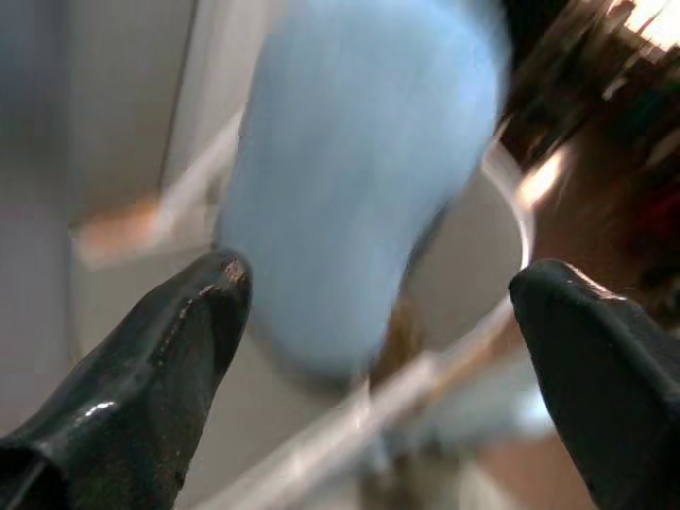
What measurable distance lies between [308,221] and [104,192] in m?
0.550

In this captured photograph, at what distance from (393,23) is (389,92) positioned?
0.059 meters

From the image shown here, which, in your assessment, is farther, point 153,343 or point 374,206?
point 374,206

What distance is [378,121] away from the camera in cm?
38.5

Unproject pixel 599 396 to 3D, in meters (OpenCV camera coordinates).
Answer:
(0.043, 0.024, 0.070)

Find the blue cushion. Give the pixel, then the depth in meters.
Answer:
[351,181], 0.411 meters

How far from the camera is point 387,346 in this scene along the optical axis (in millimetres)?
504

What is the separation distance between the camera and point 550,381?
86 millimetres

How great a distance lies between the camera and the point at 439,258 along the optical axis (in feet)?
1.553

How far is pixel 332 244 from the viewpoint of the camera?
0.442 metres

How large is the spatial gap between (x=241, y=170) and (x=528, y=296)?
46.5 centimetres

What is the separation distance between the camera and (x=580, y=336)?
75 millimetres

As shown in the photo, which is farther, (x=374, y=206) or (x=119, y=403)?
(x=374, y=206)

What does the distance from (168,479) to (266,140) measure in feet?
1.468

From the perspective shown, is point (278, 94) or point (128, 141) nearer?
point (278, 94)

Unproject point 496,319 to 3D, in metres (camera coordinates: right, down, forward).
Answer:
(0.160, 0.072, 0.437)

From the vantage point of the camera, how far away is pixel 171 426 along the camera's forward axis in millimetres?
67

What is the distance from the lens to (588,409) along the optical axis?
0.073 m
